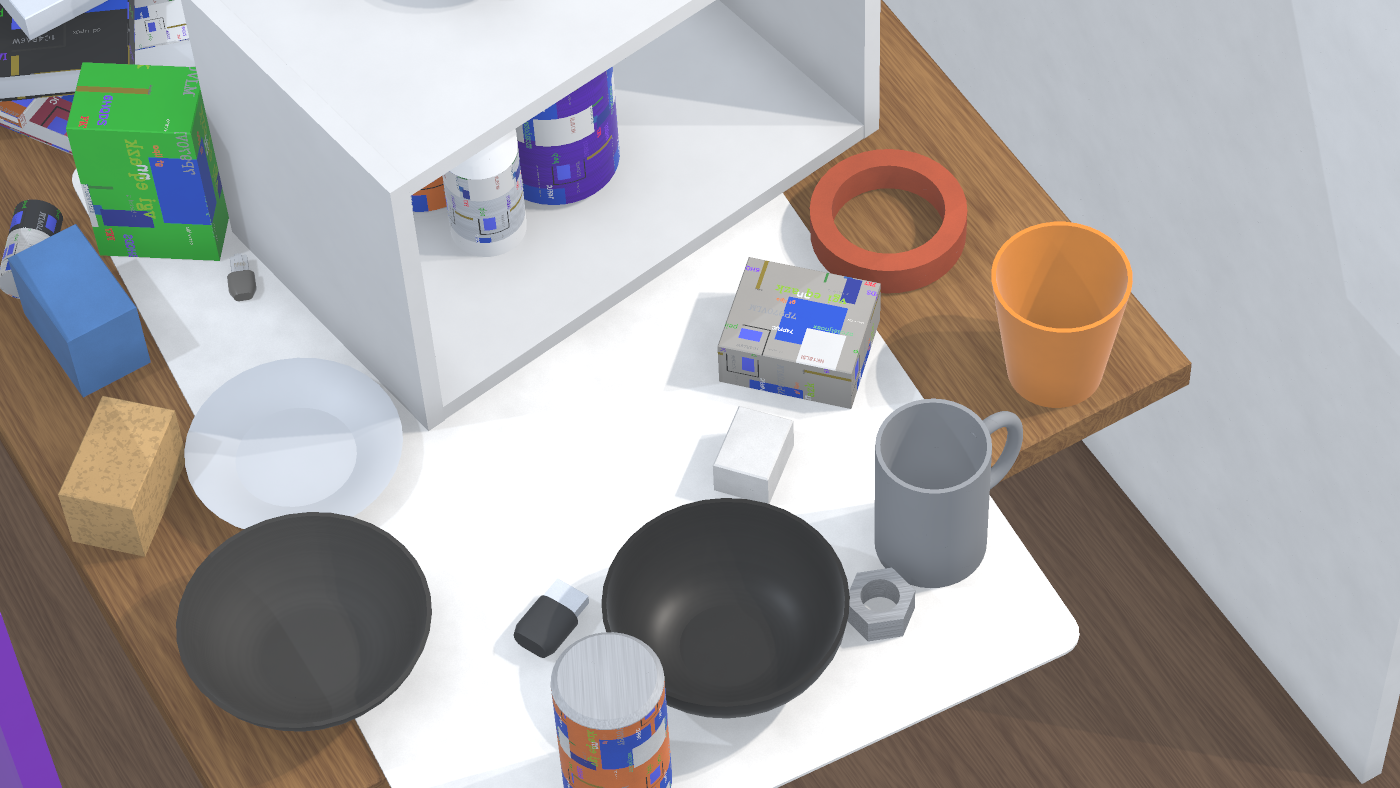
<question>Is the point at (748, 129) out past 1 meter from the camera?
Options: Yes | No</question>
<answer>Yes</answer>
<question>depth of the cup located at (1059, 297)
Options: 2.35 meters | 0.66 meters | 1.25 meters</question>
<answer>2.35 meters</answer>
<question>Tell me the distance from the viewpoint to the bowl located at (304, 621).
Options: 3.53 meters | 2.25 meters | 5.55 meters</question>
<answer>2.25 meters</answer>
<question>the depth at the point at (306, 281)?
Options: 2.37 meters | 7.42 meters | 1.34 meters | 4.20 meters</question>
<answer>2.37 meters</answer>
<question>Which one's nearer, the point at (1002, 697) or the point at (327, 277)?
Options: the point at (327, 277) | the point at (1002, 697)</question>
<answer>the point at (327, 277)</answer>
<question>Can you estimate how far the cup located at (1059, 297) is from the bowl located at (304, 621)?
Options: 0.36 meters | 0.53 meters | 0.24 meters | 0.16 meters</question>
<answer>0.53 meters</answer>
<question>The box located at (799, 332) is how far from the camera?
Options: 11.51 meters | 3.97 meters | 2.33 meters | 6.76 meters</question>
<answer>2.33 meters</answer>
